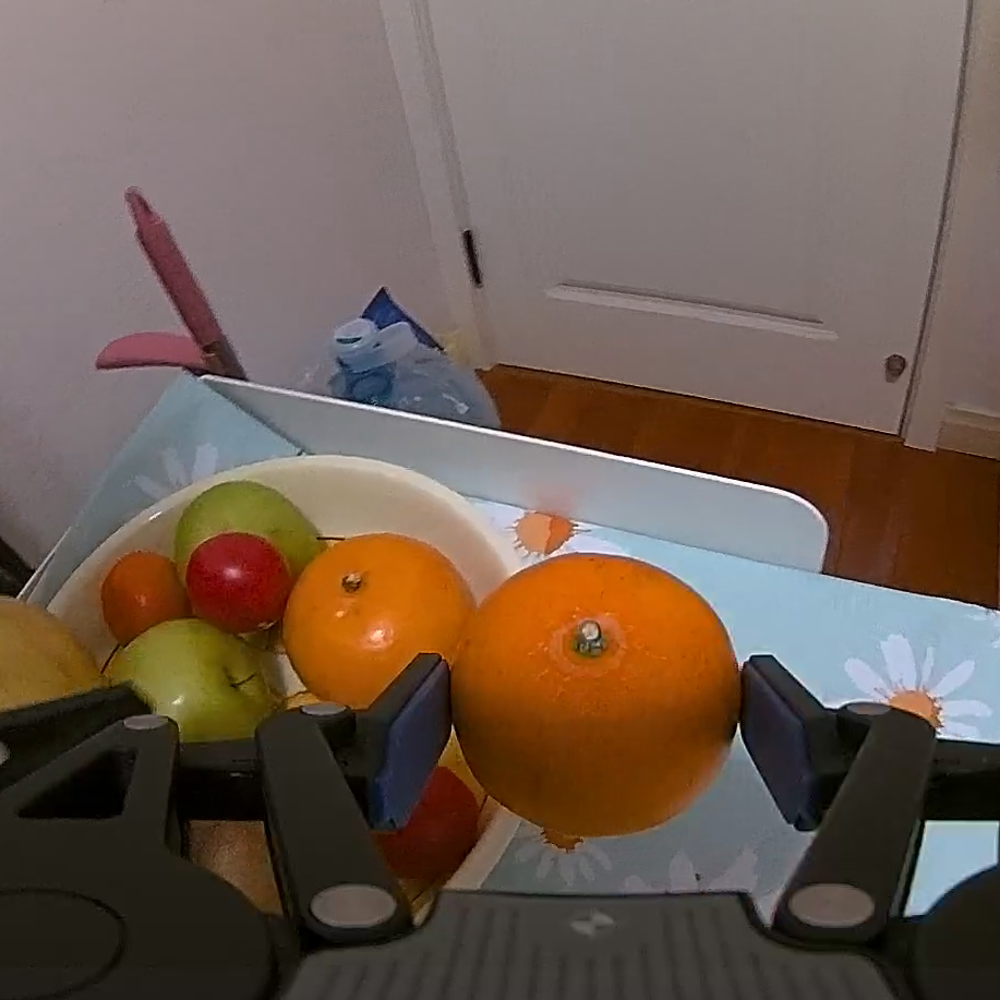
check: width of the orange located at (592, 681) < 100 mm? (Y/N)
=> Y
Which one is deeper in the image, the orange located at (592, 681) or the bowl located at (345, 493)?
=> the bowl
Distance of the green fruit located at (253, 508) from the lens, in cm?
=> about 26.6 cm
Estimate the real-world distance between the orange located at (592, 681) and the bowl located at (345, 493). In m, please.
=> about 0.203 m
